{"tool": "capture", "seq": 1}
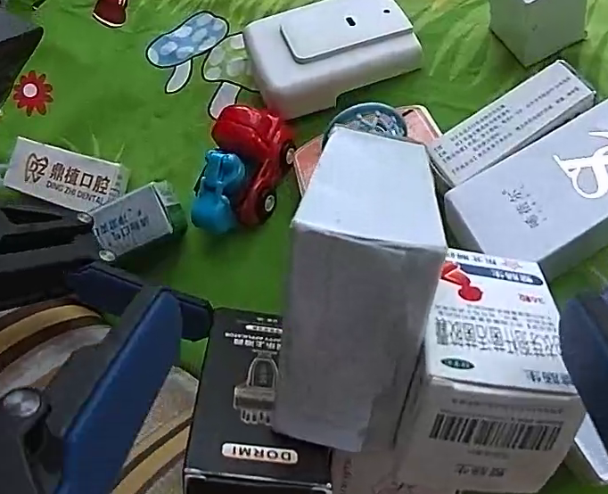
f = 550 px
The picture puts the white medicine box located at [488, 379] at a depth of 11.5 centimetres.
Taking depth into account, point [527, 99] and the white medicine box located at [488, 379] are 13.2 centimetres apart.
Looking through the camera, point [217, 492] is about 13.3 centimetres away.
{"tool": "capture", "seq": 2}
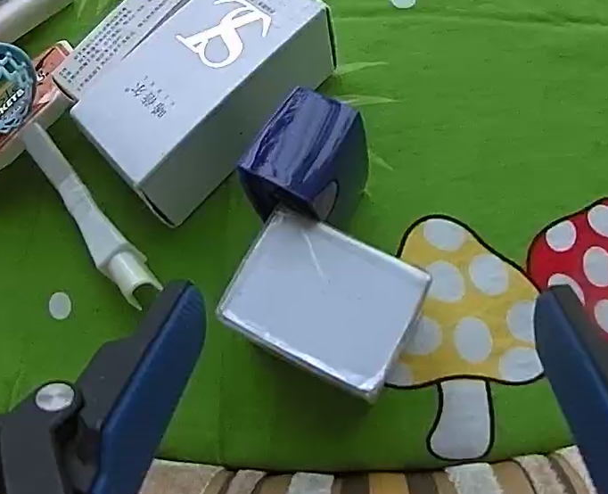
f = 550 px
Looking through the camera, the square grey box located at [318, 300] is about 13.0 centimetres away.
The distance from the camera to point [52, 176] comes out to 18.6 centimetres.
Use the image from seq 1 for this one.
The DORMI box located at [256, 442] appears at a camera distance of 14.3 centimetres.
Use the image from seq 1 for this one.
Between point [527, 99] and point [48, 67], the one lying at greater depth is point [48, 67].
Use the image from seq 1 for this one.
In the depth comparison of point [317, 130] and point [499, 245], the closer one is point [499, 245].
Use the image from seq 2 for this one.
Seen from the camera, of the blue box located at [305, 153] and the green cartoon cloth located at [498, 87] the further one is the green cartoon cloth.
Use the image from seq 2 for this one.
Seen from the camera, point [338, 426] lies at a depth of 15.8 centimetres.
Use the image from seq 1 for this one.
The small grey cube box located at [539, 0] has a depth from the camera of 20.4 centimetres.
